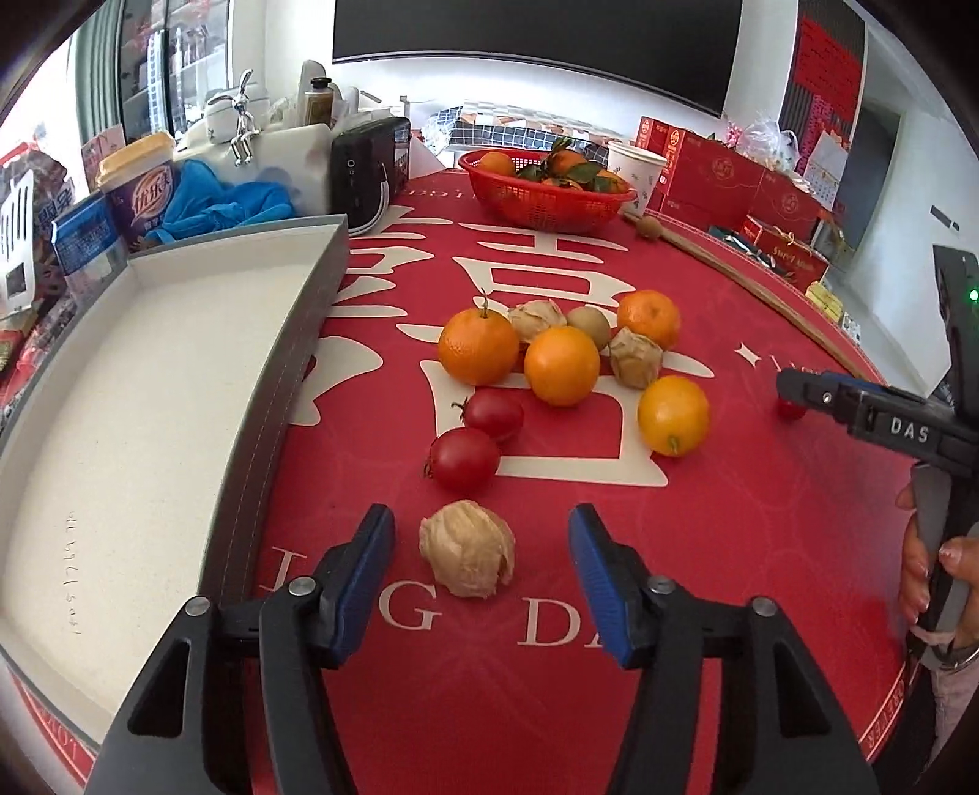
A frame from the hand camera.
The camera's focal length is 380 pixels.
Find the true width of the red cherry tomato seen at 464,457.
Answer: 2.3 centimeters.
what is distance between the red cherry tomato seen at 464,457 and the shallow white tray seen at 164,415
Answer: 15.3 centimeters.
